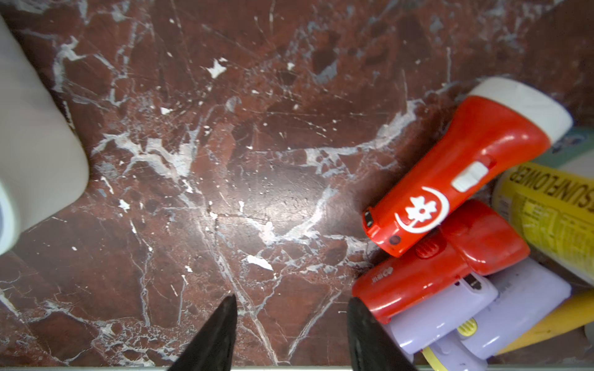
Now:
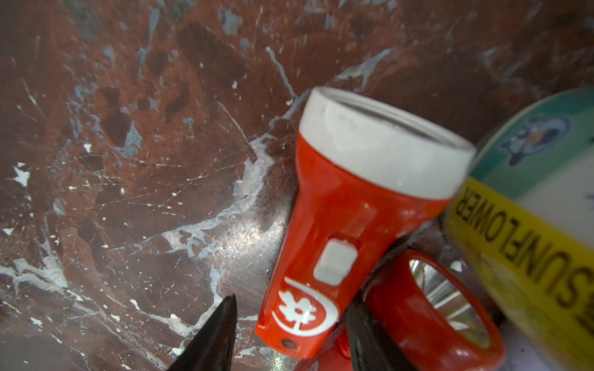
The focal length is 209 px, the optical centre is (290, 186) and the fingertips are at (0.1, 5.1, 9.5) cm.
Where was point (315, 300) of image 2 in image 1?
[440, 203]
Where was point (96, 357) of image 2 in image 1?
[163, 254]
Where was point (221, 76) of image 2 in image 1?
[412, 53]
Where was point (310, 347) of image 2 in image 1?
[408, 244]
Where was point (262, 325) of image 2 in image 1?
[378, 225]
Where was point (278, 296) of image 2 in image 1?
[409, 200]
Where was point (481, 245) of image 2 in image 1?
[529, 192]
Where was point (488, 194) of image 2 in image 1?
[536, 167]
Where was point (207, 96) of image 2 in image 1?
[397, 62]
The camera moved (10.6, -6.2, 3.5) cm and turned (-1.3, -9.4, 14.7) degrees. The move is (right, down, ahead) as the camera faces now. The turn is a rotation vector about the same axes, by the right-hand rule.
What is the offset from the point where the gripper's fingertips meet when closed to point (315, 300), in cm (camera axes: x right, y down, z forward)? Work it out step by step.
In image 1: (440, 203)
Lens distortion: small
With the camera's turn undone = (440, 203) rotated by (1.3, 9.4, -14.7) degrees = (498, 151)
Parallax in x = 498 - 315 = 183 px
Pixels from centre = 498 - 290 = 208 px
Depth = (focal length · move right - pixels from centre · move ahead) / parallax = (209 · 10.6 - 208 · 3.5) / 183 = (2215.4 - 728) / 183 = 1487.4 / 183 = 8.1 cm
Right of the camera ≈ 1.0 cm
Down from the camera ≈ 4.2 cm
From the fingertips = (right, down, depth) - fingertips = (1.0, 4.2, 8.1) - (0.1, 5.1, 9.5) = (0.9, -0.9, -1.4) cm
Between the fingers? maybe
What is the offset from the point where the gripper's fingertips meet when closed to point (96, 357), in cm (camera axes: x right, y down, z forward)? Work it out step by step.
In image 1: (163, 254)
Lens distortion: small
With the camera's turn undone = (163, 254) rotated by (1.3, 9.4, -14.7) degrees = (225, 268)
Parallax in x = 225 - 96 = 129 px
Pixels from centre = 225 - 290 = -65 px
Depth = (focal length · move right - pixels from centre · move ahead) / parallax = (209 · 10.6 - (-65) · 3.5) / 129 = (2215.4 - (-227.5)) / 129 = 2442.9 / 129 = 18.9 cm
Right of the camera ≈ -17.5 cm
Down from the camera ≈ 14.5 cm
From the fingertips = (right, down, depth) - fingertips = (-17.5, 14.5, 18.9) - (0.1, 5.1, 9.5) = (-17.6, 9.4, 9.4) cm
Between the fingers? no
